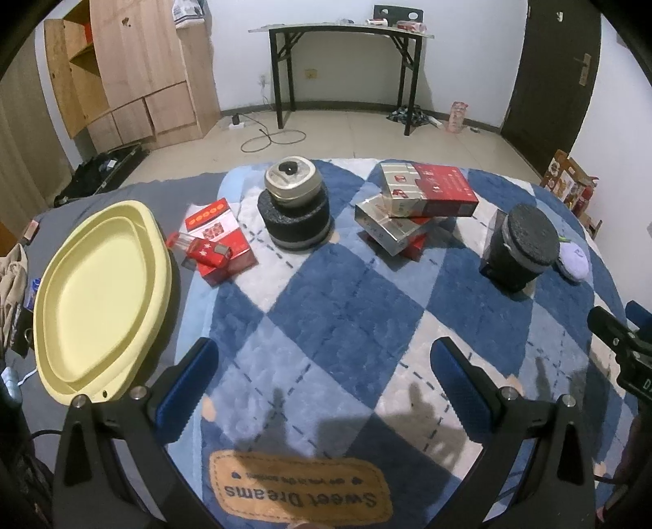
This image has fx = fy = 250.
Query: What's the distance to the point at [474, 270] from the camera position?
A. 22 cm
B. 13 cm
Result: A. 22 cm
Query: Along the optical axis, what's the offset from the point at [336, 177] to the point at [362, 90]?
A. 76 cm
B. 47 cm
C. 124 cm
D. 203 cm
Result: C. 124 cm
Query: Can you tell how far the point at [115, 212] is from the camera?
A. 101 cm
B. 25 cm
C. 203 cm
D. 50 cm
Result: B. 25 cm
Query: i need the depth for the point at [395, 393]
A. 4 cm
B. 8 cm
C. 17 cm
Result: C. 17 cm
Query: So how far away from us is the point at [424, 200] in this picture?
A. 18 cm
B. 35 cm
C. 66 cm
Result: A. 18 cm
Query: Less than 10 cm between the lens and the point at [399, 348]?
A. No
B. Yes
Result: A. No
